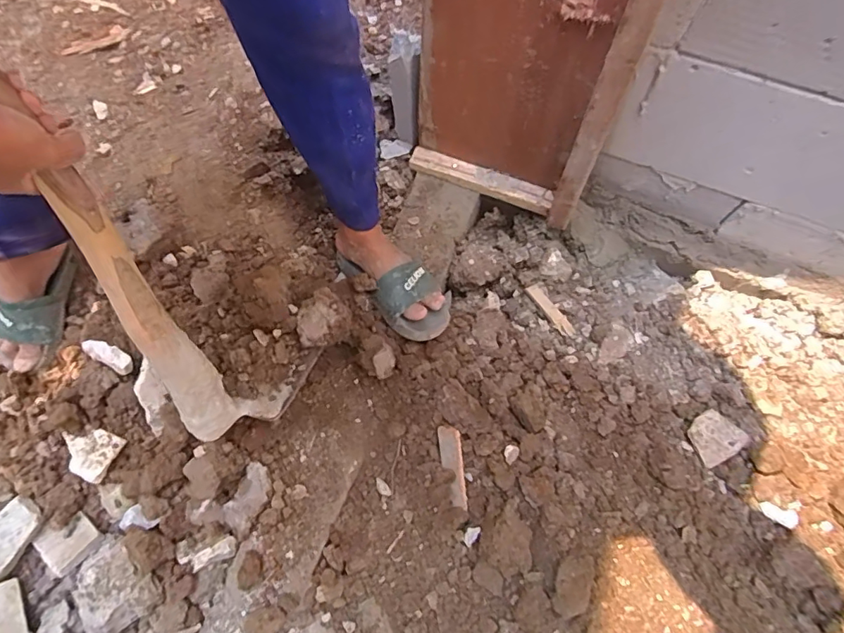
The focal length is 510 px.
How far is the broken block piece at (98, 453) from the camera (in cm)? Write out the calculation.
Edge pixels: (65, 441), (127, 441)
Physical size ≈ 9.6 cm
Apparent size = 127 - 65 = 62 px
Depth = focal length × physical size / apparent size = 510 × 9.6 / 62 = 79.0 cm
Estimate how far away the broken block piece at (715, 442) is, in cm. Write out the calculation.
Edge pixels: (703, 464), (748, 434)
Physical size ≈ 8.6 cm
Apparent size = √((748 - 703)² + (464 - 434)²) = 54 px
Depth = focal length × physical size / apparent size = 510 × 8.6 / 54 = 81.2 cm
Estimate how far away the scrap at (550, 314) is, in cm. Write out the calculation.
Edge pixels: (530, 285), (572, 337)
Physical size ≈ 12.1 cm
Apparent size = √((572 - 530)² + (337 - 285)²) = 67 px
Depth = focal length × physical size / apparent size = 510 × 12.1 / 67 = 92.1 cm
